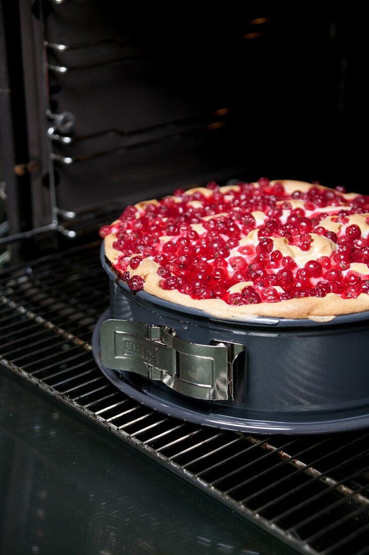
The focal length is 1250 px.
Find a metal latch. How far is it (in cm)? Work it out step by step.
Location: (175, 359)
Edge pixels: (100, 337), (243, 381)
Apparent size = sqrt((243 - 100)^2 + (381 - 337)^2) = 150 px
Actual size: about 9.2 cm
Depth = focal length * actual size / apparent size = 1250 * 9.2 / 150 = 76.7 cm
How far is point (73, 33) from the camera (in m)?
0.99
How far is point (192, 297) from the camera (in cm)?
76.0
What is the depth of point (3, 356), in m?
0.87
